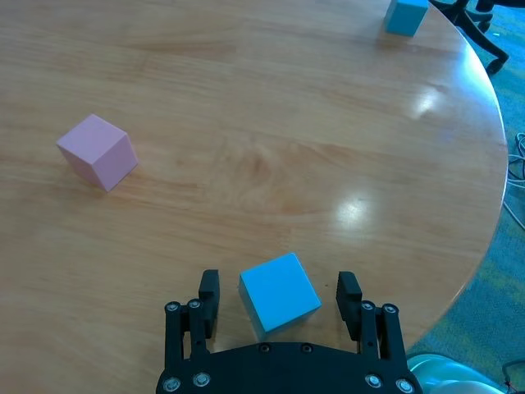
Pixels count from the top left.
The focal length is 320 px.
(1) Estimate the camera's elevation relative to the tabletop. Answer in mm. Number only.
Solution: 184
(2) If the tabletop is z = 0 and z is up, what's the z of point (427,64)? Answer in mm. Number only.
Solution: 0
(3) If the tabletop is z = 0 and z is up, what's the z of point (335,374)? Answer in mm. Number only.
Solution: 73
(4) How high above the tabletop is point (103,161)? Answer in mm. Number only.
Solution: 26
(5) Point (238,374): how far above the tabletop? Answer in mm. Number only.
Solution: 70
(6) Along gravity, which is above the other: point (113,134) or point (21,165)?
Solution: point (113,134)
